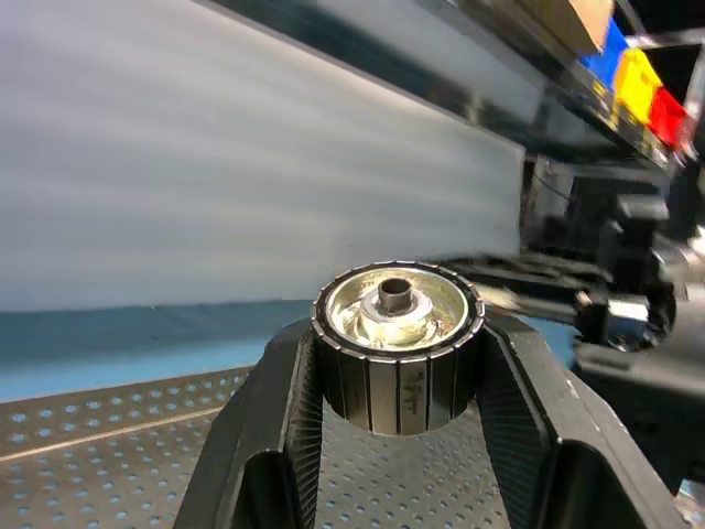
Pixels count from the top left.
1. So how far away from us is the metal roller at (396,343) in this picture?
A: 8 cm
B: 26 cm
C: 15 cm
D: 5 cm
A
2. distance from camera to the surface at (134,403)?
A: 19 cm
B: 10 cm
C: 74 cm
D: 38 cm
D
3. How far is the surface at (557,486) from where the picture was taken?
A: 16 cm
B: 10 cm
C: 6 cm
C
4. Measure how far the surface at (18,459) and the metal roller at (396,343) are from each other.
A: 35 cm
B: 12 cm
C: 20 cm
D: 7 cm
A
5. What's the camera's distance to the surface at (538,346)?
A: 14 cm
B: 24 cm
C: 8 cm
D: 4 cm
C
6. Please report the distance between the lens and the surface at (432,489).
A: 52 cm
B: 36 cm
B
